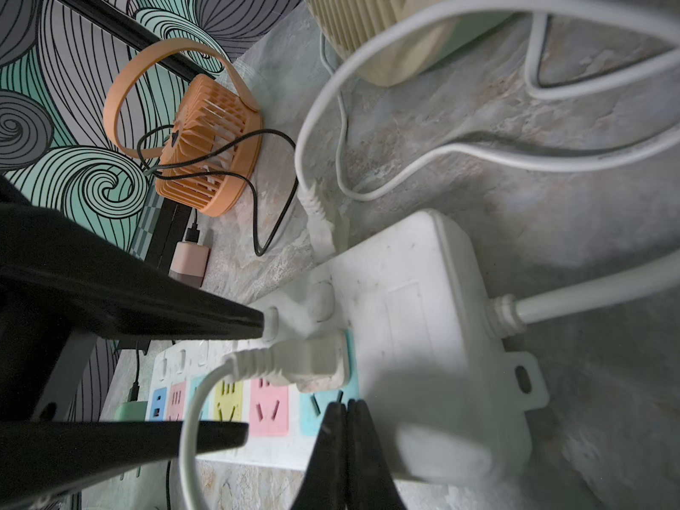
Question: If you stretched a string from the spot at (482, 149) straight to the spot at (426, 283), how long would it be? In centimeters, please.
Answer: 6.6 centimeters

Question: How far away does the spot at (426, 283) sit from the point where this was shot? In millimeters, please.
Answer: 93 millimeters

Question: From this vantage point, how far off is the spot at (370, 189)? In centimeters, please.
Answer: 17.2 centimeters

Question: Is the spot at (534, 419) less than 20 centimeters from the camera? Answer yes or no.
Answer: yes

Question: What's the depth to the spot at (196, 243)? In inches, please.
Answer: 14.0 inches

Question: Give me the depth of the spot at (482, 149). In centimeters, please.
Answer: 12.2 centimeters

